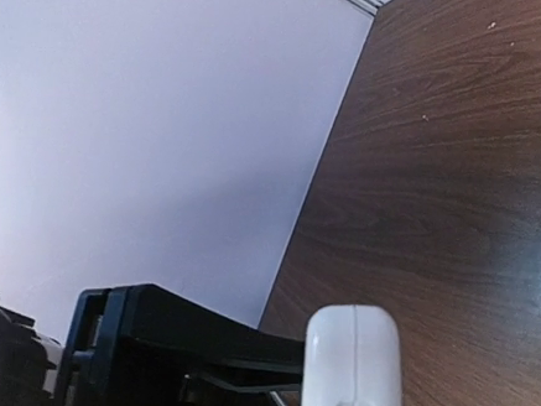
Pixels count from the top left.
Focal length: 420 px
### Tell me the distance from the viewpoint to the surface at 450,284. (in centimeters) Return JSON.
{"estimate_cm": 34.4}

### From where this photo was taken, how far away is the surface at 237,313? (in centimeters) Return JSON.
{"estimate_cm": 76.7}

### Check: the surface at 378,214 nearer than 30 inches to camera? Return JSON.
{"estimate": true}

